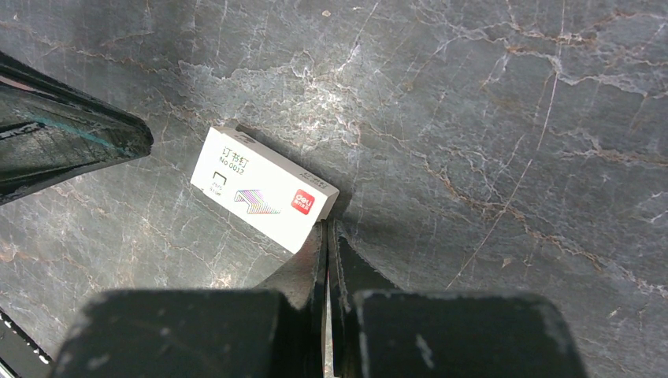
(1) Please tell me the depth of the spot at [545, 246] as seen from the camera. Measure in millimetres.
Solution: About 126 millimetres.
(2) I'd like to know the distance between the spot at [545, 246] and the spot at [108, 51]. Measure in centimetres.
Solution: They're about 22 centimetres apart.
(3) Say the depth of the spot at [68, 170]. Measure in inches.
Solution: Approximately 5 inches.
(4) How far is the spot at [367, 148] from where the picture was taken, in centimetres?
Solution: The spot at [367, 148] sits about 14 centimetres away.
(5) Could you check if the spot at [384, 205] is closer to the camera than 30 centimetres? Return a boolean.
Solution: true
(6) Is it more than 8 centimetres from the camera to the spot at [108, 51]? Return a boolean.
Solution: true
